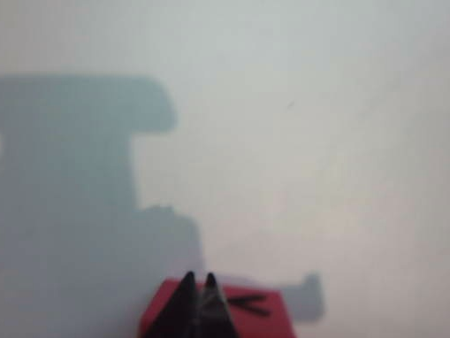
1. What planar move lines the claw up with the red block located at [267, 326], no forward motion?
Shift 21mm to the right and 72mm down.
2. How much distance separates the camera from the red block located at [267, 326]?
165mm, roughly.
